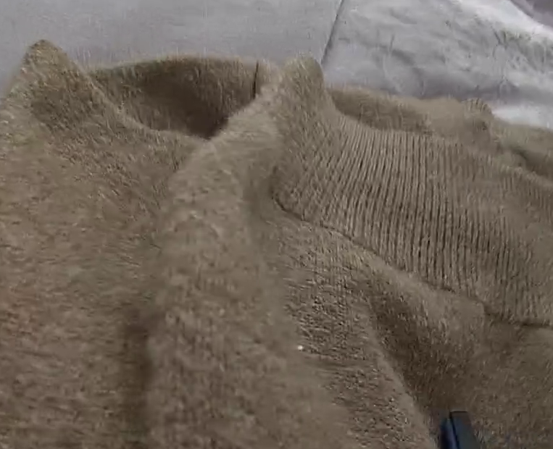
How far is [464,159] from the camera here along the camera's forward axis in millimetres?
165

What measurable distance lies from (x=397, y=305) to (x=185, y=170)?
0.07 metres

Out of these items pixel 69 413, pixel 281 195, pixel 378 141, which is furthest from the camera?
pixel 378 141

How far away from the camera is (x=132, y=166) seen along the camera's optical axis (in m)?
0.13

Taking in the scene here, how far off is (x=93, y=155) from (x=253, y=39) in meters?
0.10

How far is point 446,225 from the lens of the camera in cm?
14.0

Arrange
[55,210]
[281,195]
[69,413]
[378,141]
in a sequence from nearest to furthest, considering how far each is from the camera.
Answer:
[69,413], [55,210], [281,195], [378,141]

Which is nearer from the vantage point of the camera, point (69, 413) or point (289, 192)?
point (69, 413)

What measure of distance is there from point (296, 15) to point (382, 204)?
119mm

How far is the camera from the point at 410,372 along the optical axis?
4.30 inches

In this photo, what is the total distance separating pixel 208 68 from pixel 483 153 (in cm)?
11.6

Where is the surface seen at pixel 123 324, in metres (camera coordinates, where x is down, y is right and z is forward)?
(0.021, -0.036, 0.099)

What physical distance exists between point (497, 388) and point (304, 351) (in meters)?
0.07

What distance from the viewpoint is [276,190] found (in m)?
0.13

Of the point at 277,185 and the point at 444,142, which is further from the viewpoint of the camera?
the point at 444,142

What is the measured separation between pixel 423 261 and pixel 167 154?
8.6 cm

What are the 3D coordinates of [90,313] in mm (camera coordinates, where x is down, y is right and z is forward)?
(18, -45, 98)

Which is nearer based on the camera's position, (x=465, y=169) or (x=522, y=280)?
(x=522, y=280)

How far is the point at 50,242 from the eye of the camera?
10.5 centimetres

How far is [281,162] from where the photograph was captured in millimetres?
138

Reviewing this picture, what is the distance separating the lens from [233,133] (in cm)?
13.6

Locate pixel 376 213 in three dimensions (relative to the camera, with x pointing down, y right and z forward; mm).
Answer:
(-3, 31, 136)

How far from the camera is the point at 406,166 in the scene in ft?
0.50
